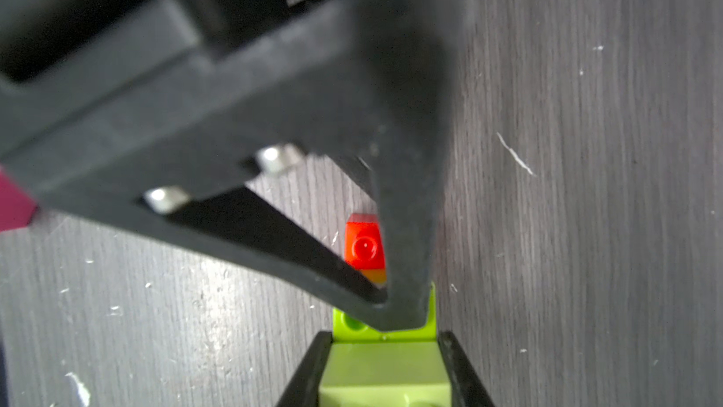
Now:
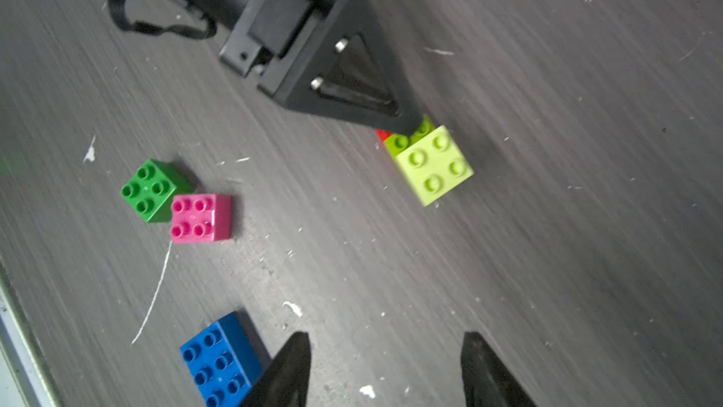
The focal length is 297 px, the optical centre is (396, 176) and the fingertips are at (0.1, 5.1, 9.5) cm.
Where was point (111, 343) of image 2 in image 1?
out of view
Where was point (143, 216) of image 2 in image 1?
out of view
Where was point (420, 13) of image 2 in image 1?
[528, 72]
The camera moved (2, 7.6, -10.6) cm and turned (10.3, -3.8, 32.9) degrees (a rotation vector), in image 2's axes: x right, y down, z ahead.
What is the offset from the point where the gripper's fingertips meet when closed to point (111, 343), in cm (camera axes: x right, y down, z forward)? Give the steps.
Same point in image 1: out of view, so can't triangulate
Depth by eye ~ 22.3 cm
Right of the camera ~ -21.4 cm
Down from the camera ~ 11.7 cm
Offset = (right, down, depth) - fingertips = (-21.4, 11.7, 22.3) - (0.1, 5.1, 9.5) = (-21.5, 6.6, 12.8) cm
Between the fingers? no
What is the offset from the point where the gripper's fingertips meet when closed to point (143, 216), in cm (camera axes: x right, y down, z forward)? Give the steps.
Same point in image 1: out of view, so can't triangulate
Depth by eye ~ 21.3 cm
Right of the camera ~ -18.1 cm
Down from the camera ~ 2.7 cm
Offset = (right, down, depth) - fingertips = (-18.1, 2.7, 21.3) - (0.1, 5.1, 9.5) = (-18.2, -2.4, 11.8) cm
Between the fingers? no
